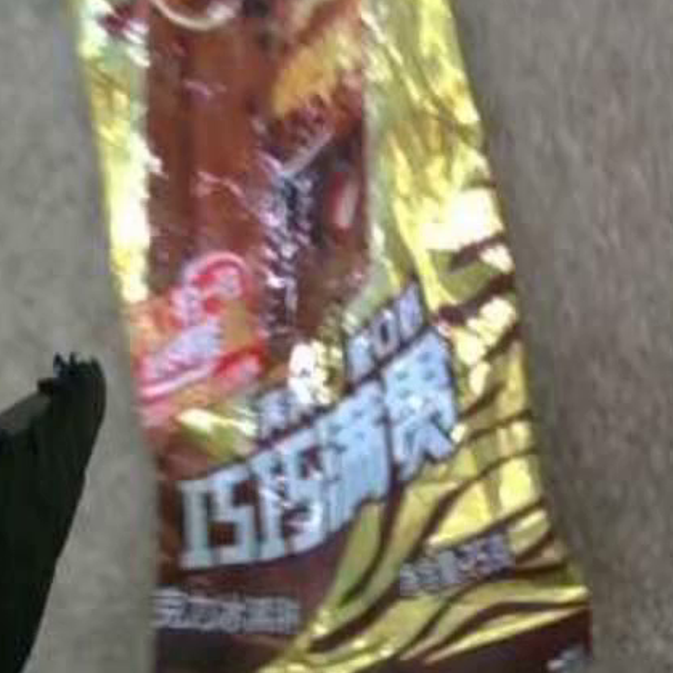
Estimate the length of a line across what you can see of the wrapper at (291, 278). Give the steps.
Physical size ≈ 7.4 cm
Opposite edges: (120, 297), (511, 254)
Size in the image = √((511 − 120)² + (297 − 254)²) = 393 px
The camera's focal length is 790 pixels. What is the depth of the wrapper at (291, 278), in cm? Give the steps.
Distance = focal length × physical size / size in the image = 790 × 7.4 / 393 = 14.9 cm
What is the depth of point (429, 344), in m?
0.139
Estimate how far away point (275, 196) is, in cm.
14.8
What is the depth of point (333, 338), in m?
0.143
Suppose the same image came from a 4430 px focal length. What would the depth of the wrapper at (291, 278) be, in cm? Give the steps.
Distance = focal length × physical size / size in the image = 4430 × 7.4 / 393 = 83.4 cm
